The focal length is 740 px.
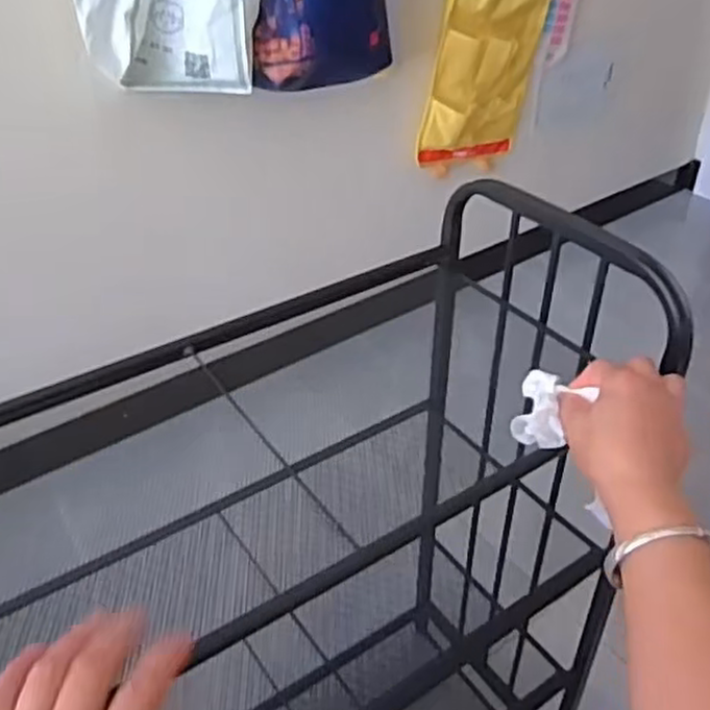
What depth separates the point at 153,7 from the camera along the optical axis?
3.618 feet

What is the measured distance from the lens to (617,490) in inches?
17.67

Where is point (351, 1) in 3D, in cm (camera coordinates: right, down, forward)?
(-0.3, -57.2, 120.4)

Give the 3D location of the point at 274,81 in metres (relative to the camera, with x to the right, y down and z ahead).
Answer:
(-0.127, -0.438, 1.197)

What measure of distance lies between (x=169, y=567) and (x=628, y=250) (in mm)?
514

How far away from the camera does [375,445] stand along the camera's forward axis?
1392 millimetres

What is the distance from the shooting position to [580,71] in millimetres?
2003

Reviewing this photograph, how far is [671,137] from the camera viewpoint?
2.352 m

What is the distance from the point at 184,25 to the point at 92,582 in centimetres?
83.0

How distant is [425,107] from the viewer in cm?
156.1

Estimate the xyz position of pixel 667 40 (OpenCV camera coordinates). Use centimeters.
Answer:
(88.4, -88.3, 206.9)

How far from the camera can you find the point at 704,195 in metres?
2.539

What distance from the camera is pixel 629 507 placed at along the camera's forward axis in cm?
43.9

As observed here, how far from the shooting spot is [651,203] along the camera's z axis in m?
2.569

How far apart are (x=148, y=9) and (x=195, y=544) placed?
2.606 ft
